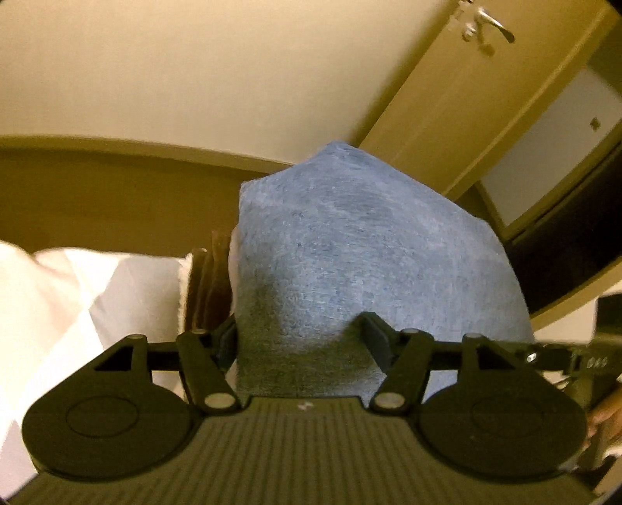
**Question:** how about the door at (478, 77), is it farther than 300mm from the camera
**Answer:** Yes

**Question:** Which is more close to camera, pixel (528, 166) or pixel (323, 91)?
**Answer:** Closer: pixel (323, 91)

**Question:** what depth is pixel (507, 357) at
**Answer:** I'd say 70mm.

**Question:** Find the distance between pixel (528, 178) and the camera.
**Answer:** About 1868mm.

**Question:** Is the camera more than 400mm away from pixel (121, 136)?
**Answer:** Yes

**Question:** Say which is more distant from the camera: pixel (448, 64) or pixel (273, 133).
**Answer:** Pixel (273, 133) sits farther back.

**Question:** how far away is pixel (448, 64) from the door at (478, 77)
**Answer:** I get 155mm.

